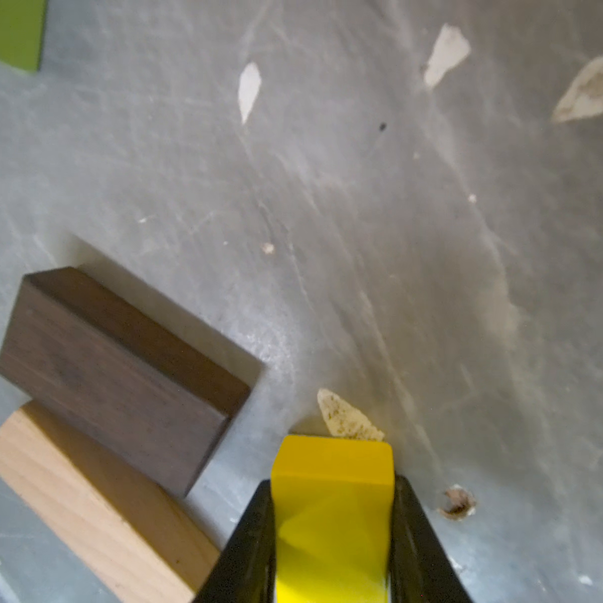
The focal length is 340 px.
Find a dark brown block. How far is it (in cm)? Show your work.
Pixel: (129, 384)
Edge pixels: (15, 306), (216, 443)
Size in the image = sqrt((216 - 15)^2 + (443 - 306)^2) = 243 px
Real size ≈ 5.7 cm
Depth = focal length * real size / size in the image = 340 * 5.7 / 243 = 8.0 cm
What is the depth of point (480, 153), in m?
0.072
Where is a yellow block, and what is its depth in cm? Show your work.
Pixel: (333, 478)
Edge pixels: (275, 519), (390, 519)
Size in the image = 390 - 275 = 115 px
Real size ≈ 2.7 cm
Depth = focal length * real size / size in the image = 340 * 2.7 / 115 = 8.0 cm
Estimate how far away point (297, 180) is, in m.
0.079
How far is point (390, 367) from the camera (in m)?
0.086
